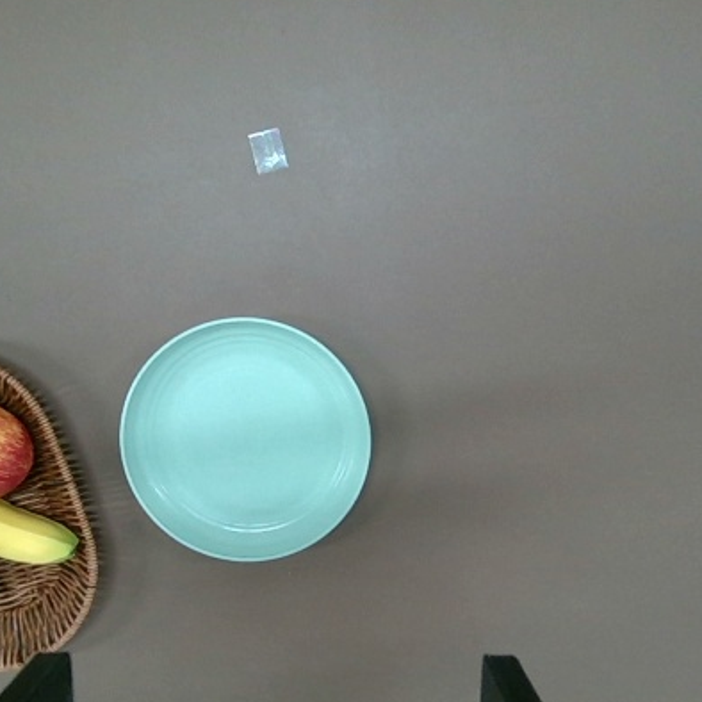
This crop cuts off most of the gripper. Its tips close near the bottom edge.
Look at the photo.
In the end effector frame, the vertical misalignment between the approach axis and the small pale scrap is 22.9cm up.
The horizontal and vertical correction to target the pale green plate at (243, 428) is 5.5cm left and 1.1cm up.
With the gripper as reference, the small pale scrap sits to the left.
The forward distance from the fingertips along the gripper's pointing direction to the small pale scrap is 38.2cm.
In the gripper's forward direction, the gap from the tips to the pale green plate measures 40.2cm.
